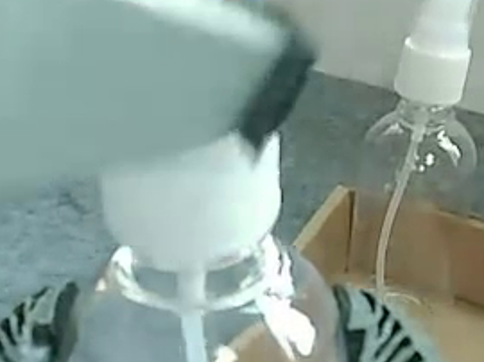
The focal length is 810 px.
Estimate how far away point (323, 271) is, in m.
0.335
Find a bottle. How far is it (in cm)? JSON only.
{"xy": [418, 153], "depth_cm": 28.2}
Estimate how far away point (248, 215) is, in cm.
9.8
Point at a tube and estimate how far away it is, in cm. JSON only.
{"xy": [192, 284], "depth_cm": 10.0}
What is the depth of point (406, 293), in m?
0.319
